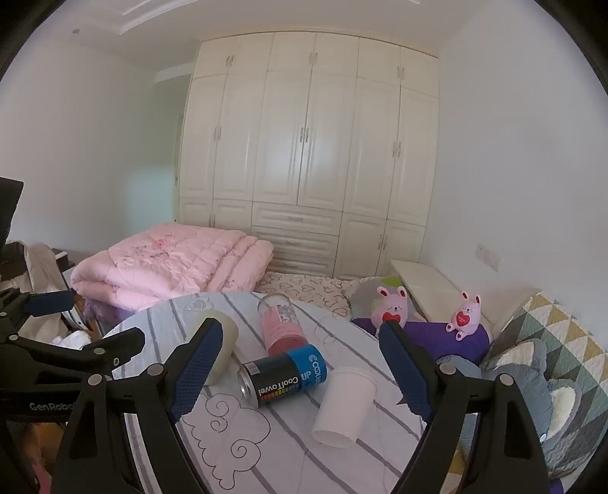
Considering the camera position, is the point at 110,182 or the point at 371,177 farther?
the point at 110,182

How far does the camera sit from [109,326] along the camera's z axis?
0.917 m

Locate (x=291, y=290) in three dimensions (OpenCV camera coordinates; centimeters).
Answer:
(-5.1, 18.9, 147.5)

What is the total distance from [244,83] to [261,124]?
18.17 inches

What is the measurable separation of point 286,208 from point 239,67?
57.54 inches

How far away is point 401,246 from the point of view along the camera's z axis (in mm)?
1960

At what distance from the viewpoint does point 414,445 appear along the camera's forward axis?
206 millimetres

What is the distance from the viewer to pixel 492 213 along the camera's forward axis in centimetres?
95.9

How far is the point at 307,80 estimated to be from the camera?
157.3 centimetres

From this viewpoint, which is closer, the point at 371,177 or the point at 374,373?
the point at 374,373

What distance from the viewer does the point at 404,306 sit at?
0.644 meters

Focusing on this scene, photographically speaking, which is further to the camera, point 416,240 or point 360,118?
point 416,240

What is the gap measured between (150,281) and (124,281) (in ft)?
0.498

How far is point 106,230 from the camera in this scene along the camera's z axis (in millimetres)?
2094

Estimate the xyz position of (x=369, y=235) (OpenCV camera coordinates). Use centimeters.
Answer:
(61.2, -22.4, 196.8)

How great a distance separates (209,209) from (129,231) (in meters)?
1.474

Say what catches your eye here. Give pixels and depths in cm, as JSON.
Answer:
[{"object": "cream wardrobe", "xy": [304, 152], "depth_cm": 180.8}, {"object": "white paper cup", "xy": [344, 405], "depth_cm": 23.0}]

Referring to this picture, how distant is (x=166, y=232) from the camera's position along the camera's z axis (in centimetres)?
144.3
